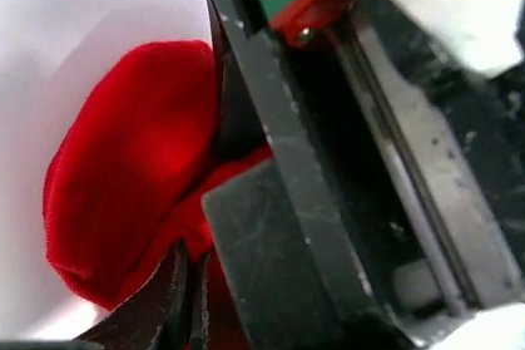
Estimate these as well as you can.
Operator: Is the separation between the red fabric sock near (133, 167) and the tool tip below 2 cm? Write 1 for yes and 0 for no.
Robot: 0
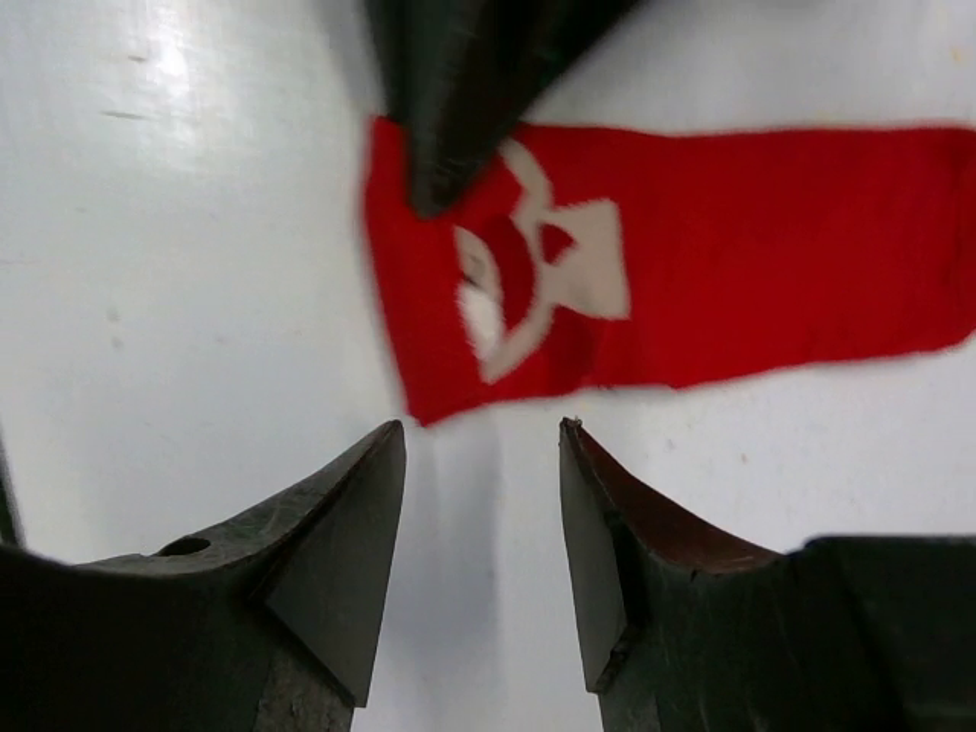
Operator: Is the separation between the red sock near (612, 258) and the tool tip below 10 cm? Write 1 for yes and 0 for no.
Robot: 1
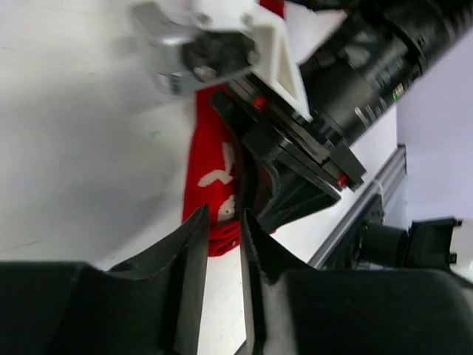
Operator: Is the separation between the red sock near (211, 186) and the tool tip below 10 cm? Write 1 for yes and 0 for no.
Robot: 1
